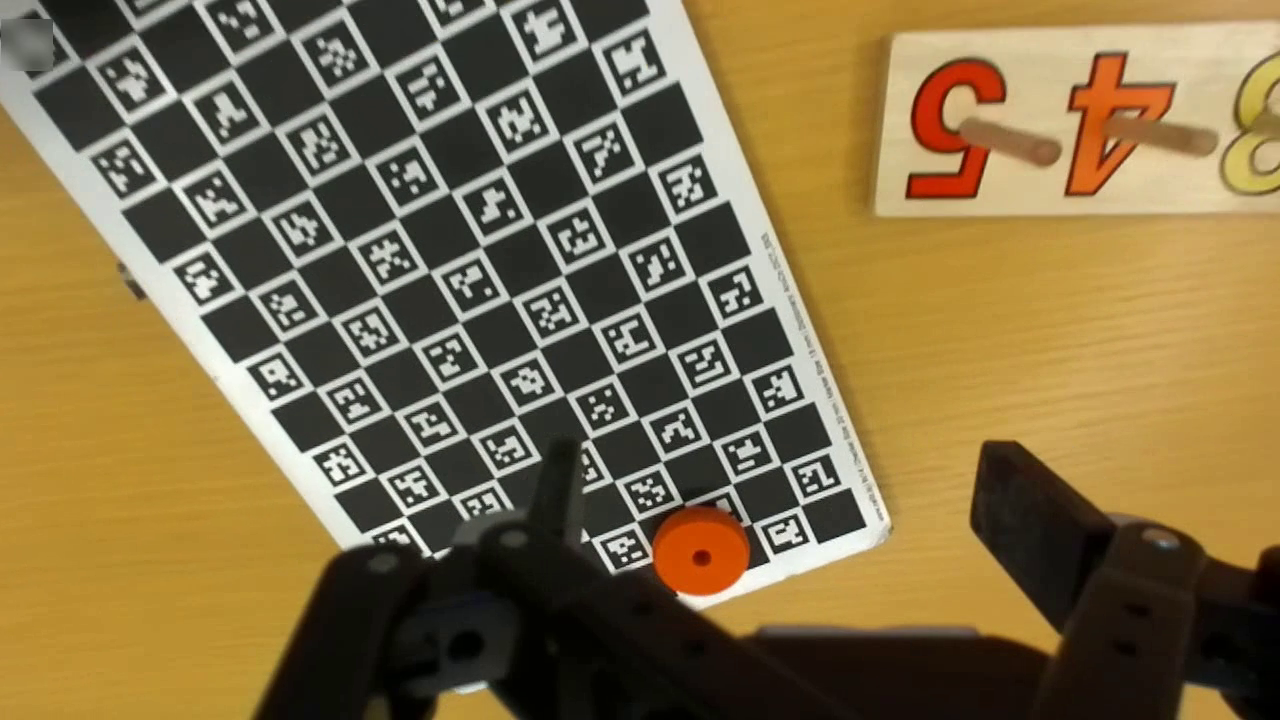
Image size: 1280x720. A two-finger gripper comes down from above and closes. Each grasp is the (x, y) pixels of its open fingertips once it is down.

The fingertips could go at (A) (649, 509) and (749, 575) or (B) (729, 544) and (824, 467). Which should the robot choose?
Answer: A

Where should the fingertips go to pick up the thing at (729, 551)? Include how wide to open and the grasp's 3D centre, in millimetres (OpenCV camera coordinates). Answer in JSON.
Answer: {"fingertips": [[624, 549], [772, 533]], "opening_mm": 58, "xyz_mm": [21, 69, 285]}

